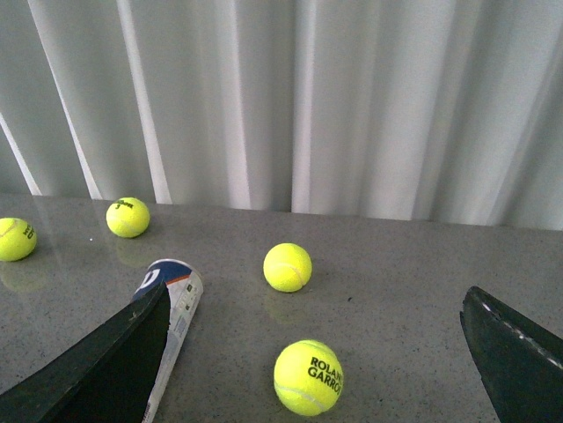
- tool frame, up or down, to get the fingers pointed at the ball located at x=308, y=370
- down
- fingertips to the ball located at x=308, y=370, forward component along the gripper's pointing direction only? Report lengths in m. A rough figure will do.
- approximately 0.12 m
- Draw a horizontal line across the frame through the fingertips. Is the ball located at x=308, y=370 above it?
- no
